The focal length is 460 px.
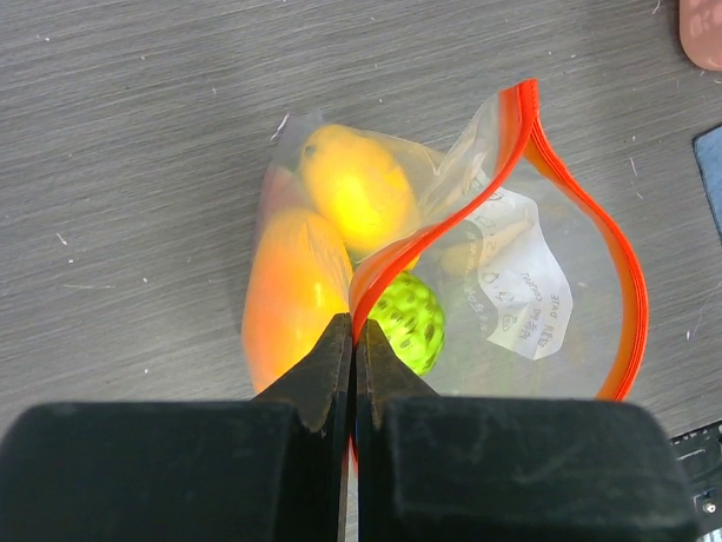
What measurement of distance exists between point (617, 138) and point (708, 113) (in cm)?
9.3

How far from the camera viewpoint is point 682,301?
434 millimetres

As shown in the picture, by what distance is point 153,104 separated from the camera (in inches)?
13.62

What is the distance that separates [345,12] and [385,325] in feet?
0.818

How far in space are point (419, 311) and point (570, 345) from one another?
198 mm

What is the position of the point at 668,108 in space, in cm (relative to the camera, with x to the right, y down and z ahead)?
(27.5, -14.5, 41.0)

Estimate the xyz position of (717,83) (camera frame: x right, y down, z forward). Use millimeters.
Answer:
(322, -170, 415)

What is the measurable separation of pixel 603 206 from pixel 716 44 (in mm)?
148

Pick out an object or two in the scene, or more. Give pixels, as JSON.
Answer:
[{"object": "zipper", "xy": [624, 262]}]

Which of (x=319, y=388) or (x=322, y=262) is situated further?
(x=322, y=262)

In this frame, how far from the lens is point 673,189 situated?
42.0cm

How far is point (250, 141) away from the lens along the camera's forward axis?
0.360 m

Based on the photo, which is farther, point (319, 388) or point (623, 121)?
point (623, 121)

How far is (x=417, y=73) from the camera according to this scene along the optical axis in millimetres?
374

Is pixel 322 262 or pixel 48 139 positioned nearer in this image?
pixel 322 262

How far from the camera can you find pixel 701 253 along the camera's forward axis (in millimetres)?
431

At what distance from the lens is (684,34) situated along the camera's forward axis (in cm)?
38.8

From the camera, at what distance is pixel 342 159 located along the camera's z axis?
0.856ft
